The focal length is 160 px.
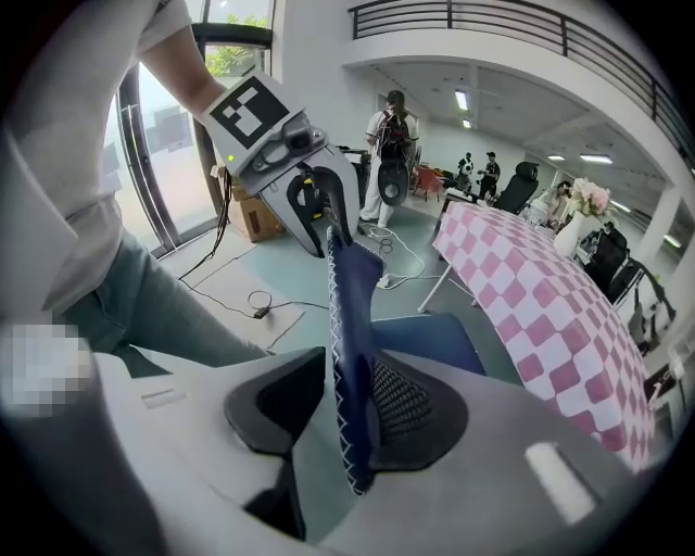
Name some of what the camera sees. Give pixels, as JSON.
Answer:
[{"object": "backrest", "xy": [351, 369]}]

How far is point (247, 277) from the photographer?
1240mm

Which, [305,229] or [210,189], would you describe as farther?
[210,189]

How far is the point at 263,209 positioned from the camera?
1528 millimetres

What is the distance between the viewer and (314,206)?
6.614ft

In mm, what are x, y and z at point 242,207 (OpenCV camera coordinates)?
(-993, -611, 1370)

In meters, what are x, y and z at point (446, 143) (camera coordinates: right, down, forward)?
(3.563, -4.495, 4.347)

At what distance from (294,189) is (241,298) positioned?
1.196m

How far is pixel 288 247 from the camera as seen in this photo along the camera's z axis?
1.601 metres

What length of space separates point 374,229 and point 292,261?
1134 millimetres

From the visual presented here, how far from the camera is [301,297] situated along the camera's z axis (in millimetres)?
1134

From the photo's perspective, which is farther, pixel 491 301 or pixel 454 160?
pixel 454 160

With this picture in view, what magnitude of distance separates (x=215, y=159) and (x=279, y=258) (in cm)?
164.1

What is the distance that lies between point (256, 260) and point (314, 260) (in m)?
0.545

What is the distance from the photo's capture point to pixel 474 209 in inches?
23.18

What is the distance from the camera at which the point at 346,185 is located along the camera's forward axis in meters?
0.166

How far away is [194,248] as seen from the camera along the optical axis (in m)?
1.534

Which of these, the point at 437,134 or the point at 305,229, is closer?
the point at 305,229
